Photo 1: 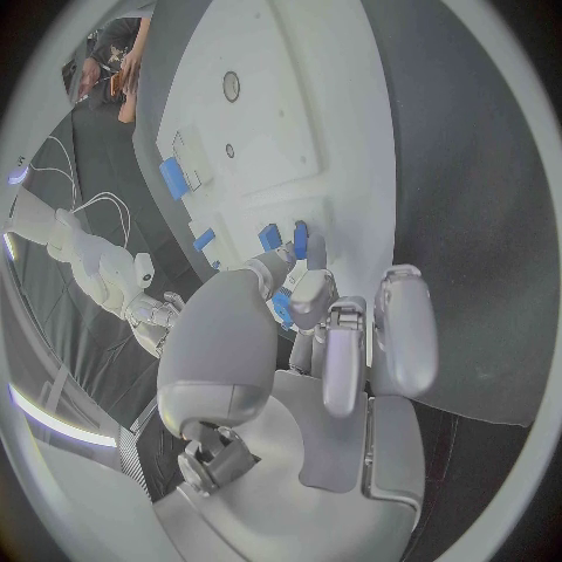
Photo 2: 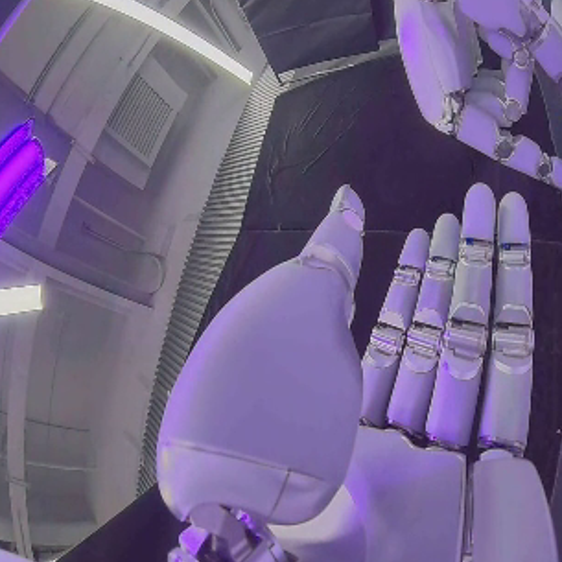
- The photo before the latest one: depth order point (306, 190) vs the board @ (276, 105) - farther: point (306, 190)
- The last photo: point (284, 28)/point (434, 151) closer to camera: point (434, 151)
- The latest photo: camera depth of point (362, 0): 81 centimetres
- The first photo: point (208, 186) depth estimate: 20 centimetres
